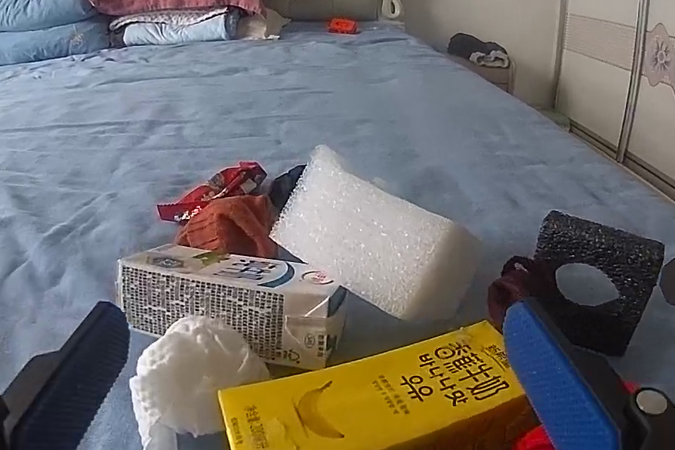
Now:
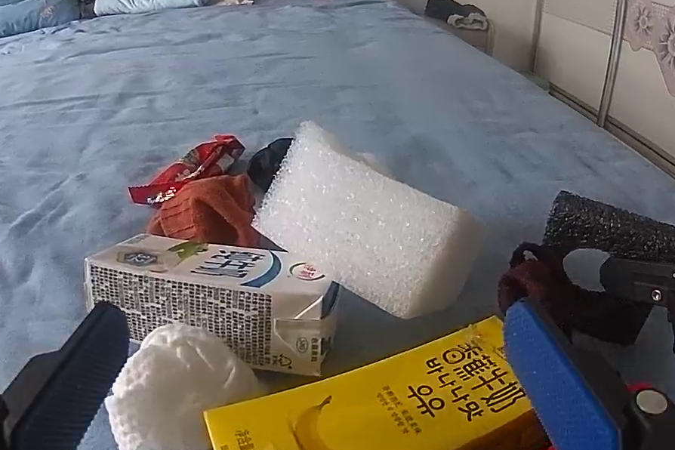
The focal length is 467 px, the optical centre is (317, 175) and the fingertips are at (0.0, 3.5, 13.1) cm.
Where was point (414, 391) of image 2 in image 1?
[407, 380]
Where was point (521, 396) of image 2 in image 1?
[504, 387]
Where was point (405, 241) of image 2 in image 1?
[403, 249]
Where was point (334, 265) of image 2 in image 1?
[342, 270]
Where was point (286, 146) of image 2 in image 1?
[303, 169]
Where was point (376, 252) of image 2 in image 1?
[378, 259]
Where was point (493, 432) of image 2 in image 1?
[476, 416]
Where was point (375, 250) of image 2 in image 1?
[377, 257]
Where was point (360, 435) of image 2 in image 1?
[355, 413]
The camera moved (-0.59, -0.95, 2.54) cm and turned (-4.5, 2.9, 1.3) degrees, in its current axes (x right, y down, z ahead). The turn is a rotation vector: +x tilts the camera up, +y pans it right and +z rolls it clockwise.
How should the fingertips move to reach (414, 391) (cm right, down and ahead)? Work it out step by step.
In image 1: (407, 380)
Lens distortion: large, but it has little effect on this depth
With the camera's turn undone = (407, 380) rotated by (4.5, -2.9, -1.3) degrees = (384, 334)
Disparity in y = 334 - 391 = -57 px
Pixels from centre = 334 - 175 = 159 px
Depth = (focal length * move down - pixels from centre * move ahead) / disparity = (467 * (-0.95) - 159 * 2.54) / (-57) = (-443.65 - 403.86) / (-57) = -847.51 / (-57) = 14.9 cm
Right of the camera ≈ 3.4 cm
Down from the camera ≈ 7.6 cm
From the fingertips = (right, down, depth) - fingertips = (3.4, 7.6, 14.9) - (0.0, 3.5, 13.1) = (3.4, 4.1, 1.8) cm
Would the fingertips close on that exact spot? no
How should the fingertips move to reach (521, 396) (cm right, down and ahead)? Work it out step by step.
In image 1: (504, 387)
Lens distortion: too large to triangulate
Estimated depth ≈ 13.4 cm
Right of the camera ≈ 6.9 cm
Down from the camera ≈ 7.5 cm
From the fingertips = (right, down, depth) - fingertips = (6.9, 7.5, 13.4) - (0.0, 3.5, 13.1) = (6.9, 4.0, 0.3) cm
Would the fingertips close on that exact spot? no
